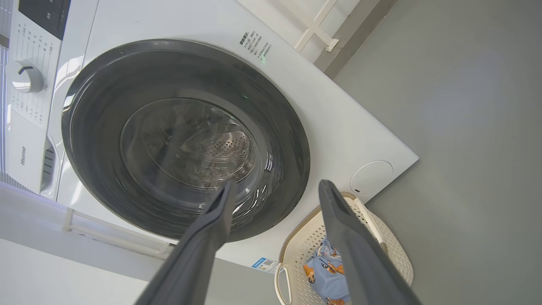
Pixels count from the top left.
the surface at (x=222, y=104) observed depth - 388 millimeters.
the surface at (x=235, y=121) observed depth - 428 millimeters.
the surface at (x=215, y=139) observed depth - 475 millimeters.
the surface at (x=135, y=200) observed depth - 461 millimeters.
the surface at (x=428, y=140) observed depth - 515 millimeters.
